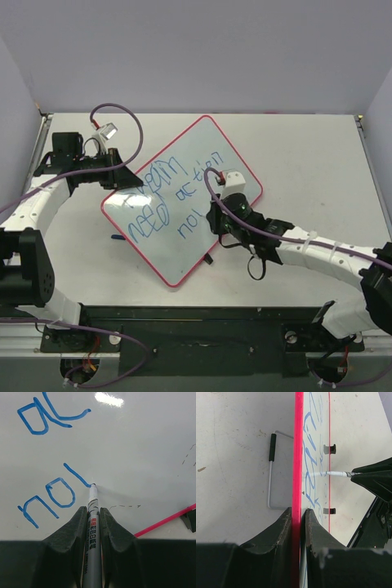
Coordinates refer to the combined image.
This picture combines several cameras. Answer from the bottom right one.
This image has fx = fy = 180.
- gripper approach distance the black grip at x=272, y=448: 0.198 metres.
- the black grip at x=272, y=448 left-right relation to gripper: Left.
